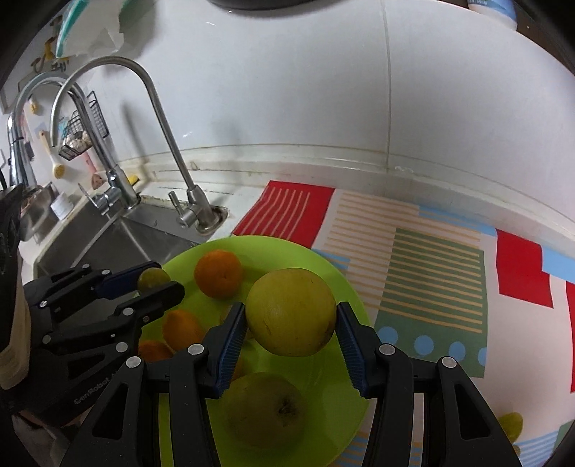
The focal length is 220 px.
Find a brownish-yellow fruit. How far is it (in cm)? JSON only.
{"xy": [150, 351], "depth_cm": 12.4}
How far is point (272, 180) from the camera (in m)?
0.28
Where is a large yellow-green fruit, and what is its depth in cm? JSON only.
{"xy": [290, 305], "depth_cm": 9.8}
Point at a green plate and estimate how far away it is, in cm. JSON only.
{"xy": [336, 407], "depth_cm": 10.7}
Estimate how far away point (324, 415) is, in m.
0.10
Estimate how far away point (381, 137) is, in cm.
20.4
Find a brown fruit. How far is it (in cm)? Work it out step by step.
Position in the image: (218, 273)
Endpoints: (212, 298), (224, 250)
Span in pixels = √((224 - 212)² + (298 - 250)²) = 49 px
Physical span ≈ 4.0 cm
Depth = focal length × physical span / span in pixels = 220 × 4.0 / 49 = 18.0 cm
